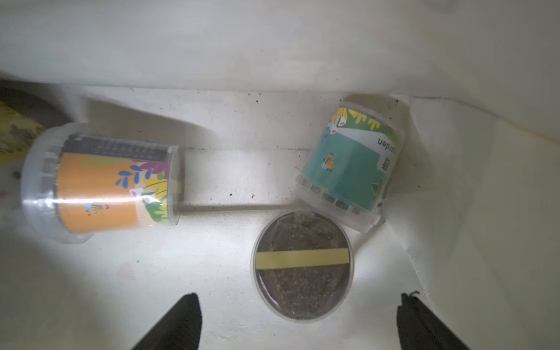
[request] How far from the point at (147, 125) is the point at (63, 181) in inches? No need to be exact. Digits only.
[reply] 3
[request] Which lies at the greater depth: the point at (281, 303) or the point at (274, 125)?
[reply] point at (274, 125)
[request] The point at (63, 181) or the point at (147, 125), farther from camera?
[reply] point at (147, 125)
[request] depth of the point at (332, 260)
Give it in inches. No need to be exact. Digits only.
[reply] 5
[request] Of the point at (161, 290) and the point at (391, 128), which lies nearer to the camera?
[reply] point at (391, 128)
